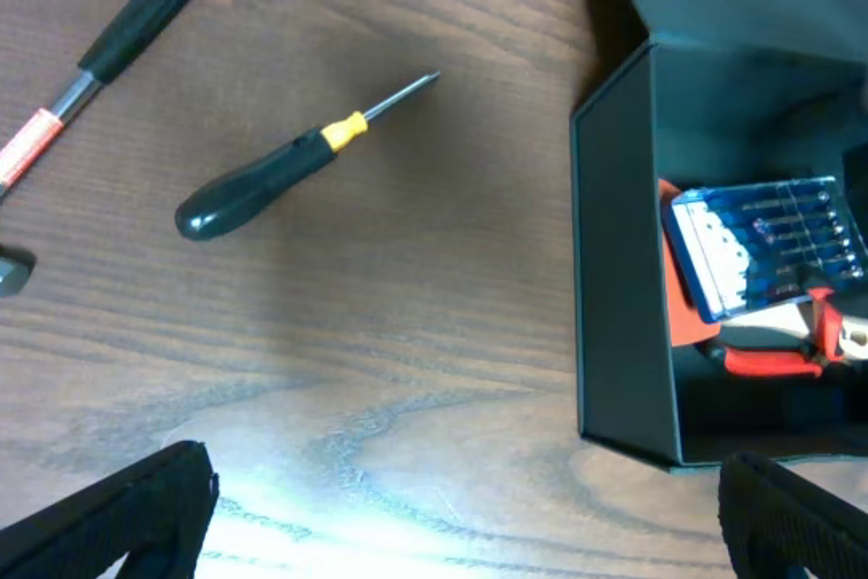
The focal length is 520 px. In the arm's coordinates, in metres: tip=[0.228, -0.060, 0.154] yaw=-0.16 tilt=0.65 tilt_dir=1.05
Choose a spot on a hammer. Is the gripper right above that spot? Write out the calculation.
Hammer: pixel (28, 145)
Where the gripper would land: (376, 408)
Error right in the image ≈ -0.156 m
Error up in the image ≈ 0.114 m
Image right, in the arm's axes = (cos(yaw), sin(yaw)) = (cos(-0.16), sin(-0.16)) = (0.987, -0.159)
Image up, in the arm's axes = (-sin(yaw), cos(yaw)) = (0.159, 0.987)
Move = error right × image right + error up × image up = -0.156 × (0.987, -0.159) + 0.114 × (0.159, 0.987) = (-0.136, 0.137) m
New position = tip + move = (0.228, -0.060) + (-0.136, 0.137) = (0.092, 0.077) m
Distance to move = √((-0.136)² + 0.137²) = 0.193 m
Lined up (within 0.02 m)? 0.193 ≥ 0.02, so no
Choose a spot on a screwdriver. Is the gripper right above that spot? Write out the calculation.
Screwdriver: pixel (235, 195)
Where the gripper would land: (376, 408)
Error right in the image ≈ -0.069 m
Error up in the image ≈ 0.096 m
Image right, in the arm's axes = (cos(yaw), sin(yaw)) = (cos(-0.16), sin(-0.16)) = (0.987, -0.159)
Image up, in the arm's axes = (-sin(yaw), cos(yaw)) = (0.159, 0.987)
Move = error right × image right + error up × image up = -0.069 × (0.987, -0.159) + 0.096 × (0.159, 0.987) = (-0.053, 0.106) m
New position = tip + move = (0.228, -0.060) + (-0.053, 0.106) = (0.175, 0.046) m
Distance to move = √((-0.053)² + 0.106²) = 0.119 m
Lined up (within 0.02 m)? 0.119 ≥ 0.02, so no
